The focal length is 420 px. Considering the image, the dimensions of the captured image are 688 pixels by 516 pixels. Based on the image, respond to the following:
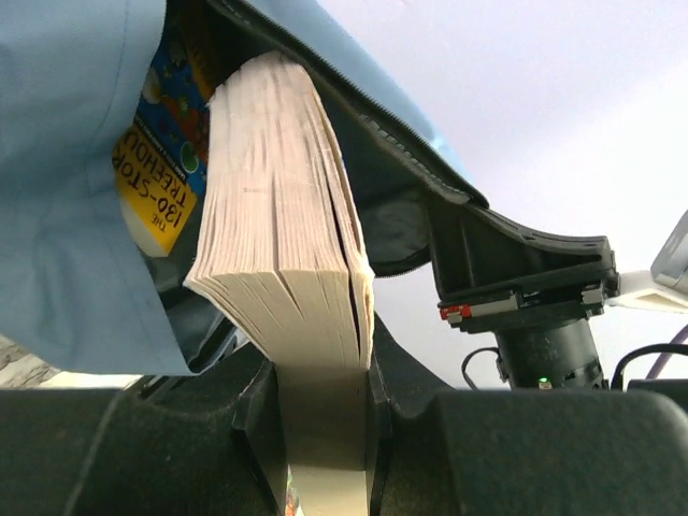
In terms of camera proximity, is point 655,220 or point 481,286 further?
point 655,220

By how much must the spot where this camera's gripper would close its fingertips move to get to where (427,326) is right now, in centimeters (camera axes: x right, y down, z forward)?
(15.2, 9.6, 62.1)

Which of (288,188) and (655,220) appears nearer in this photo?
(288,188)

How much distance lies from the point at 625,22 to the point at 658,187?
0.756 ft

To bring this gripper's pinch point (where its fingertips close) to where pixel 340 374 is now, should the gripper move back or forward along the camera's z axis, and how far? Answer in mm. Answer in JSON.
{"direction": "back", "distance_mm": 47}

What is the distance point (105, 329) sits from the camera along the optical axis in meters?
0.259

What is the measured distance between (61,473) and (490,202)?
68.0 centimetres

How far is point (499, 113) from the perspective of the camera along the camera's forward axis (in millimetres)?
611

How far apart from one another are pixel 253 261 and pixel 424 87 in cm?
60.7

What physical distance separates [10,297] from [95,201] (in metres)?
0.068

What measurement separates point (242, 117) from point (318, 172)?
2.9 cm

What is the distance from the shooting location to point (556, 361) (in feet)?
0.815

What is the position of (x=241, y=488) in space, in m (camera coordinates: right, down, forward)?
(-0.018, 0.038, 0.070)

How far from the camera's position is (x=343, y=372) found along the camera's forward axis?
0.101 meters

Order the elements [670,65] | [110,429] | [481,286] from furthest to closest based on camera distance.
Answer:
[670,65] → [481,286] → [110,429]

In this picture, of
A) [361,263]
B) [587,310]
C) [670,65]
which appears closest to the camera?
[361,263]

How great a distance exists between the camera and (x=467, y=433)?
32 millimetres

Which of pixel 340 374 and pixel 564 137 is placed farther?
pixel 564 137

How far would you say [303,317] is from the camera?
92mm

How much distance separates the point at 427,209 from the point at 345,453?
0.199m

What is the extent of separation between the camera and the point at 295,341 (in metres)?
0.096

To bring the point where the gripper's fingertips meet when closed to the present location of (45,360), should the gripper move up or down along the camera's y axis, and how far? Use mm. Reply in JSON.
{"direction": "down", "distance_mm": 42}

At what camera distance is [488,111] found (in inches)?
24.15

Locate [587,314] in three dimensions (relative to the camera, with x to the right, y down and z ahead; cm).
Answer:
(12.9, 2.7, 22.4)

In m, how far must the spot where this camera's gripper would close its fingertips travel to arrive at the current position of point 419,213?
0.164

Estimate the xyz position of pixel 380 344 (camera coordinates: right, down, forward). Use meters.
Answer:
(0.008, 0.020, 0.106)

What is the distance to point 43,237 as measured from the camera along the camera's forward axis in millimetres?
228
